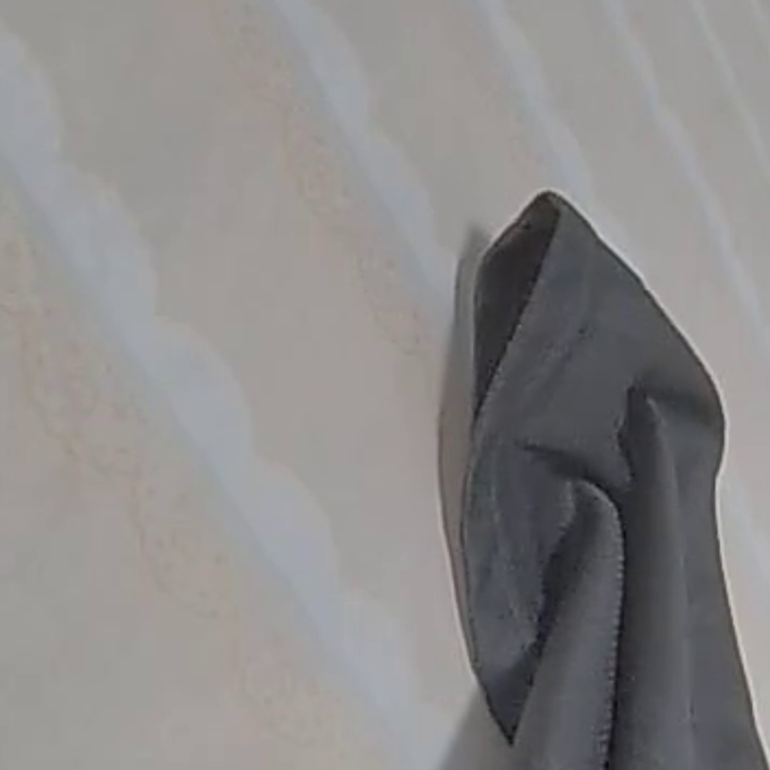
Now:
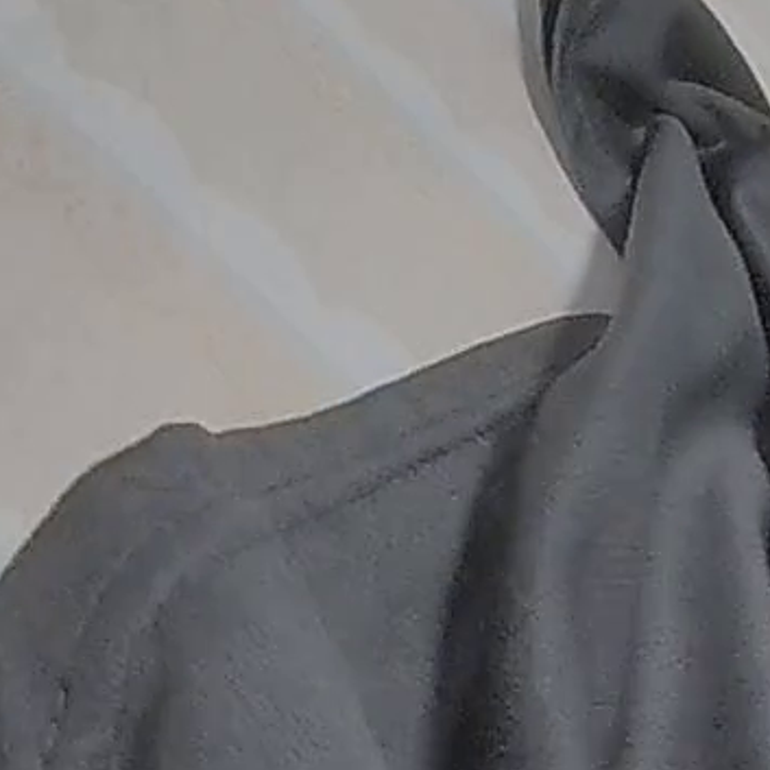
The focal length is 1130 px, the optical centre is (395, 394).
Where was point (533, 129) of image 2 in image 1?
[439, 553]
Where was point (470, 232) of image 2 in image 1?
[310, 766]
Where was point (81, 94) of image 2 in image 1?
out of view
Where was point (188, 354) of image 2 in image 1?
out of view
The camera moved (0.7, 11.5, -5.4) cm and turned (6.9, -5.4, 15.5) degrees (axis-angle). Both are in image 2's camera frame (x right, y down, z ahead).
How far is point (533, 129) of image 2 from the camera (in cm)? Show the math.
Match in image 1: (439, 553)
Lens distortion: small
Corrected for the turn = (439, 553) rotated by (-6.9, 5.4, -15.5) degrees = (609, 663)
Parallax in y = 663 - 129 = 534 px
Pixels from centre = 663 - 394 = 269 px
Depth = (focal length · move down - pixels from centre · move ahead) / parallax = (1130 · 11.5 - 269 · (-5.4)) / 534 = (12995 - (-1452.6)) / 534 = 14447.6 / 534 = 27.1 cm
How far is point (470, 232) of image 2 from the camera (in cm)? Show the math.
Match in image 1: (310, 766)
Lens distortion: too large to triangulate
Depth ≈ 22.6 cm
